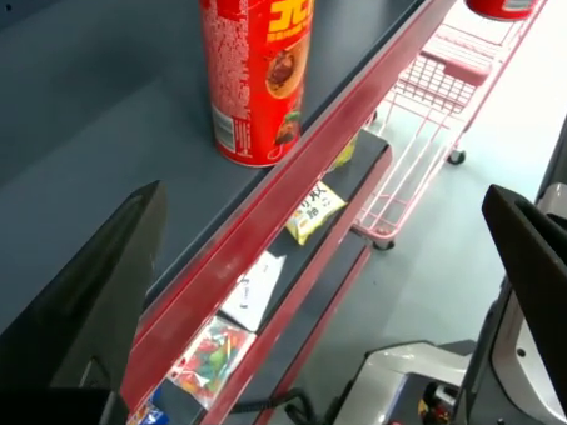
camera range gap the point at <328, 376> over the point at <263, 325> ... 18.6 in.
camera range gap the point at <459, 346> over the point at <64, 43> ... 24.5 in.
camera range gap the point at <349, 65> over the point at <159, 173> ... 2.8 in.
